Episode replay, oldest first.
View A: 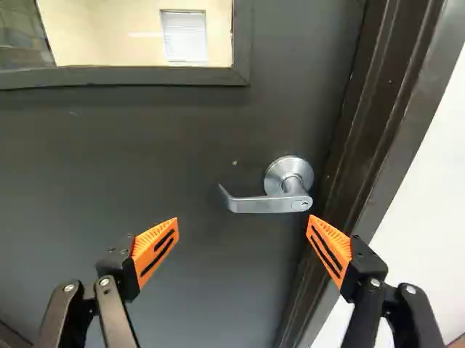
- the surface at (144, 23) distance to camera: 20 cm
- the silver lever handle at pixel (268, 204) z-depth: 24 cm
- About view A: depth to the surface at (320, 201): 31 cm
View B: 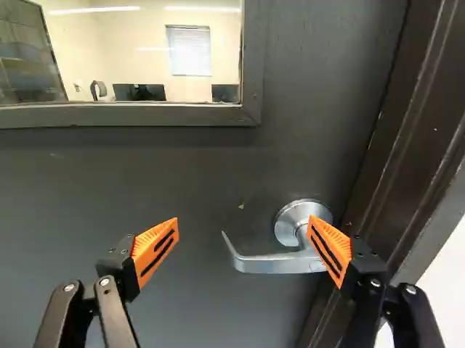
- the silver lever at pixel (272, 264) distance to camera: 20 cm
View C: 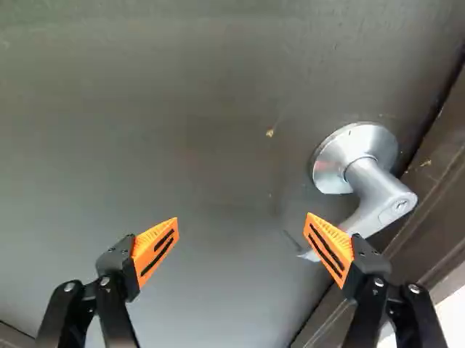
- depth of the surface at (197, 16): 12 cm
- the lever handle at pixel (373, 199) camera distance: 13 cm
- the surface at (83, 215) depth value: 22 cm
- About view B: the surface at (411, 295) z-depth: 10 cm
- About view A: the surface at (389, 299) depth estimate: 10 cm
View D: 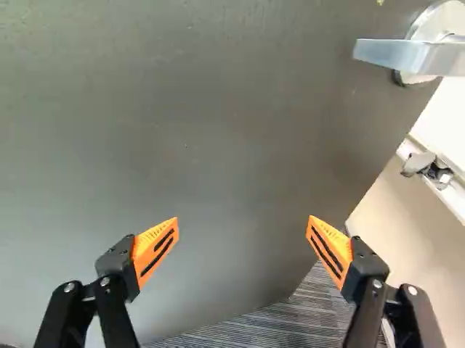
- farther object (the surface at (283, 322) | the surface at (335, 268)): the surface at (283, 322)
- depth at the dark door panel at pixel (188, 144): 19 cm
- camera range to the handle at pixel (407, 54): 14 cm
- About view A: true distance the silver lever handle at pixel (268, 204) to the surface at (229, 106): 15 cm
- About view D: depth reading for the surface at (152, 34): 13 cm
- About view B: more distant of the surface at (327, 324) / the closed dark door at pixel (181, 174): the surface at (327, 324)
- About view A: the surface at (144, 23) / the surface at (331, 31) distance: 22 cm
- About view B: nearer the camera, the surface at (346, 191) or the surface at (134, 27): the surface at (134, 27)
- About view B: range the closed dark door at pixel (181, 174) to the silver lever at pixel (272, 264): 15 cm
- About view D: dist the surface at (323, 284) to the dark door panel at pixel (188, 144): 106 cm
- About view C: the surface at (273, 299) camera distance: 36 cm
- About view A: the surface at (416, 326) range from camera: 8 cm
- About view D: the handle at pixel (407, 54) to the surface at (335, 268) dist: 18 cm
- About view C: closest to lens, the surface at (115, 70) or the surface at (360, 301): the surface at (360, 301)
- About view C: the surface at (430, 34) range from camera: 12 cm
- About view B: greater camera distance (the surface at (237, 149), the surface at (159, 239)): the surface at (237, 149)
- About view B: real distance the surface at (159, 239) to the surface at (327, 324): 36 cm
